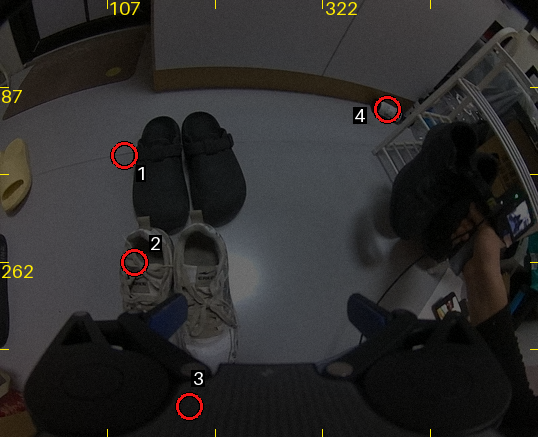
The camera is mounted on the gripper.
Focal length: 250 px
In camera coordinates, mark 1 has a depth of 19.8 in.
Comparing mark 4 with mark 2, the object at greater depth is mark 4.
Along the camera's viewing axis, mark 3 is 1.8 in out.
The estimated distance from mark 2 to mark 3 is 13.6 in.
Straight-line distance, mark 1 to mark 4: 34.2 in.
